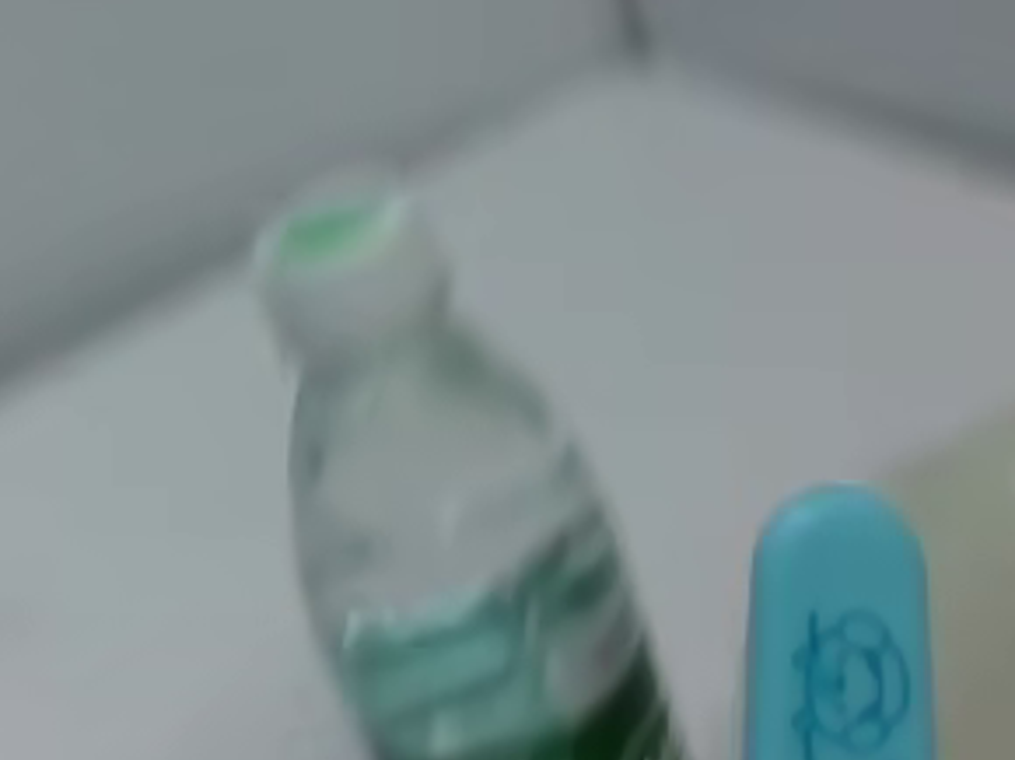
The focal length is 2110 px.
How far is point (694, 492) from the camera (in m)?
0.586
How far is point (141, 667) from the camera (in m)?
0.606
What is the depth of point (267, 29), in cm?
82.9
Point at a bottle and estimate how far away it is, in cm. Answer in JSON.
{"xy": [498, 712], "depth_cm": 38.6}
